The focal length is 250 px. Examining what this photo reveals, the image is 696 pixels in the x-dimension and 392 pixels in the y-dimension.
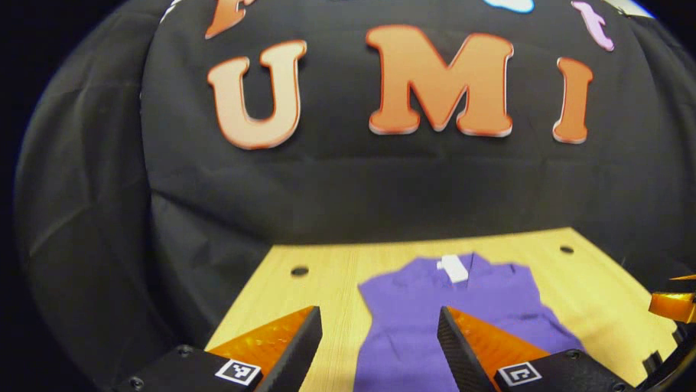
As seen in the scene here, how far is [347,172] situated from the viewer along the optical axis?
2.243ft

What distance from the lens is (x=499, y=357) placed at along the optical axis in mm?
68

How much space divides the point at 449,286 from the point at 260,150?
669 mm

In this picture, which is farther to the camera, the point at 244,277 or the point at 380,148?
the point at 244,277

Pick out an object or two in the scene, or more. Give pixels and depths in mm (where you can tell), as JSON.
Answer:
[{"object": "white tag", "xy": [453, 268], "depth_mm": 594}, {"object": "purple garment", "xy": [424, 346], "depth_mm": 360}, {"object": "wooden table", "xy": [608, 293]}]

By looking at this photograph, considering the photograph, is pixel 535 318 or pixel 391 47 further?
pixel 391 47

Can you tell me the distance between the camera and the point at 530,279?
1.523 ft

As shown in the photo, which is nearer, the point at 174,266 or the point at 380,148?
the point at 380,148

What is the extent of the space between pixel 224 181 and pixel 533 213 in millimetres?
1041

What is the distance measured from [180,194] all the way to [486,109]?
39.94 inches

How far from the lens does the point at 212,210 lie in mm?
782

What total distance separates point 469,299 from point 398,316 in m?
0.175

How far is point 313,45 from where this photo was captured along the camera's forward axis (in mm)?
526

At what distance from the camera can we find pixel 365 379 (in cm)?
30.7

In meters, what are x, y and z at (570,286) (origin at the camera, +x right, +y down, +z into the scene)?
(0.580, 0.262, 0.397)

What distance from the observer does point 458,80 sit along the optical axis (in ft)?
1.609

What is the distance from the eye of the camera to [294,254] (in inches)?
31.09

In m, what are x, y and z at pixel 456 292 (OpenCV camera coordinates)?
(0.255, 0.258, 0.498)
